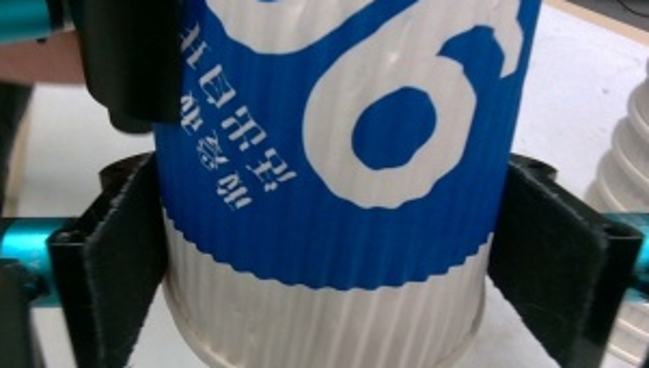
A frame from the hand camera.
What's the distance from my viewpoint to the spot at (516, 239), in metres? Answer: Roughly 0.092 metres.
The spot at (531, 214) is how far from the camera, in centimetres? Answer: Roughly 8.8 centimetres.
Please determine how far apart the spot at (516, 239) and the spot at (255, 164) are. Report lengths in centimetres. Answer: Roughly 5.3 centimetres.
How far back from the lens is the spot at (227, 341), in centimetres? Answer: Roughly 7.8 centimetres.
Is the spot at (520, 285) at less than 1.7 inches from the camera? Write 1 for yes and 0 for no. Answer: 0
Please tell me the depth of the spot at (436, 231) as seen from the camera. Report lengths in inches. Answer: Roughly 2.7 inches.
